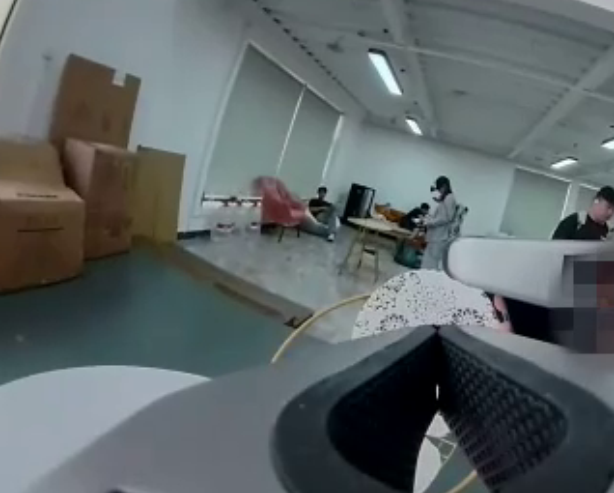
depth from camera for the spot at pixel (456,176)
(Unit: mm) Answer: 4603 millimetres.
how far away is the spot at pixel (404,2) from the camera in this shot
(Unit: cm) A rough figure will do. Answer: 183 centimetres.
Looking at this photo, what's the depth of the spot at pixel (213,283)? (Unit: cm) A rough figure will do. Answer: 247 centimetres.
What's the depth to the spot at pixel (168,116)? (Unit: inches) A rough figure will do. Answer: 112 inches.
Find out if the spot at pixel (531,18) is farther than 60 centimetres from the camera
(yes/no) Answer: Yes.
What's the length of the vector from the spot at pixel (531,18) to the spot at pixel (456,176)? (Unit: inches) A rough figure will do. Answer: 140 inches.
